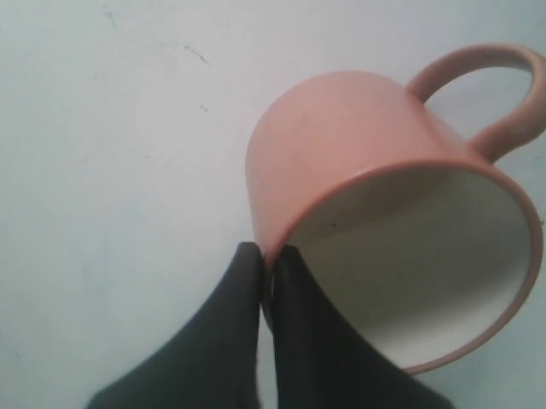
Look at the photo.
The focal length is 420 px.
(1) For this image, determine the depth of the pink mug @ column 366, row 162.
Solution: 10.8 centimetres
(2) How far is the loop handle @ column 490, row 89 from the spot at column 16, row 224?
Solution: 24.6 centimetres
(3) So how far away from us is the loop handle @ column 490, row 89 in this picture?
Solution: 20.7 centimetres
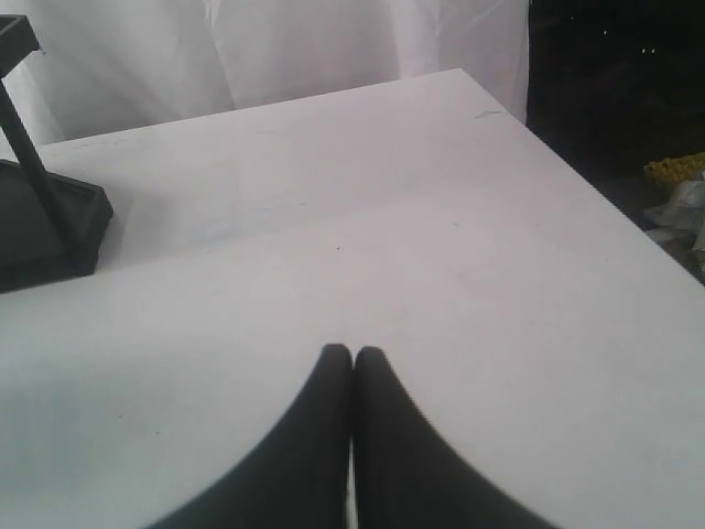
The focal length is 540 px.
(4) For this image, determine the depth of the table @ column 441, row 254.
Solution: 41.3 centimetres
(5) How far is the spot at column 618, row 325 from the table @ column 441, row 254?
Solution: 13.0 centimetres
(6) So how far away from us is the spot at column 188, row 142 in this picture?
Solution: 64.2 centimetres
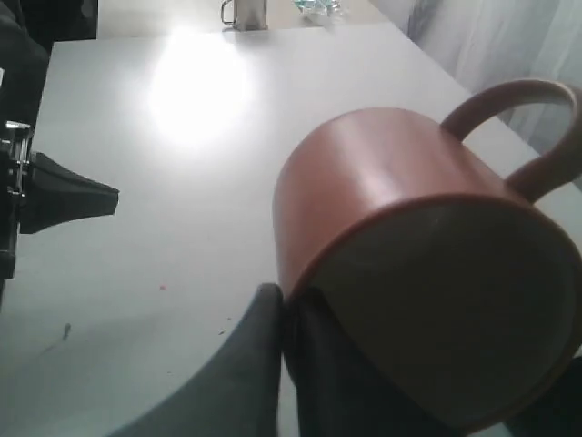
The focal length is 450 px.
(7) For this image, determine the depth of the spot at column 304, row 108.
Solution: 75.3 centimetres
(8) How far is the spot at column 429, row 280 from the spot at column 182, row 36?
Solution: 90.0 centimetres
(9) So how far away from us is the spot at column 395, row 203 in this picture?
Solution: 9.7 centimetres
